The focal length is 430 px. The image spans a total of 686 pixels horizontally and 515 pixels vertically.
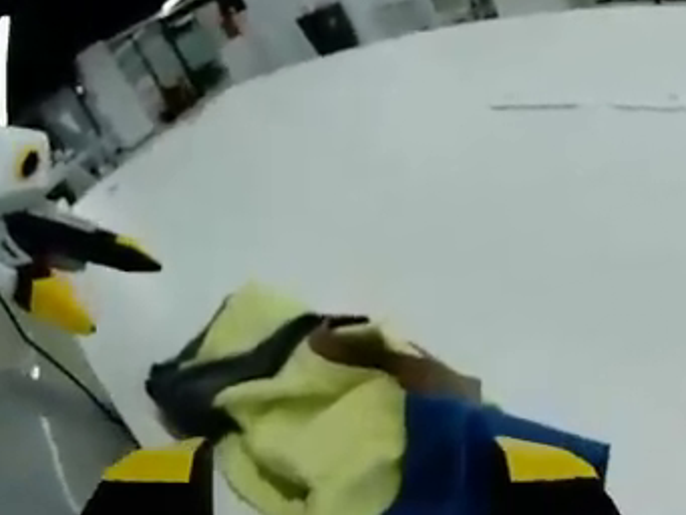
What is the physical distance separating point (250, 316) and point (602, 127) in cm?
41.7

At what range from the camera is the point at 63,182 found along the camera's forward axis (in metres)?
4.49

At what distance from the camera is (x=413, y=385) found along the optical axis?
20.9 cm

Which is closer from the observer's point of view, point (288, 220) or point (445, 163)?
point (445, 163)

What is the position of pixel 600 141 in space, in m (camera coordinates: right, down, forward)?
(0.268, -0.121, 0.375)

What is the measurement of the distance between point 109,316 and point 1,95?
581.9 centimetres

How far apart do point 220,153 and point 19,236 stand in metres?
0.74

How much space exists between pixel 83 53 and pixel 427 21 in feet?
14.90

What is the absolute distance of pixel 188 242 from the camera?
24.35 inches

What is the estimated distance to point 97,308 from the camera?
58.7 centimetres

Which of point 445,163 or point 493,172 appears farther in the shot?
point 445,163

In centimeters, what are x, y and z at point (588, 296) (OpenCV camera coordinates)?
(16.5, 2.6, 25.3)

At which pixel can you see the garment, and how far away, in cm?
[314,429], 23.3 cm

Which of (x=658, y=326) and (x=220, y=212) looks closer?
(x=658, y=326)

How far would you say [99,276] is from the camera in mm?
696

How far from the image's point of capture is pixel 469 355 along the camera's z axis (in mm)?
264

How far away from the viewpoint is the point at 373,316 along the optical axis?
1.086 ft

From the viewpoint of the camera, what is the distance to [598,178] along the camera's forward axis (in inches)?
13.24
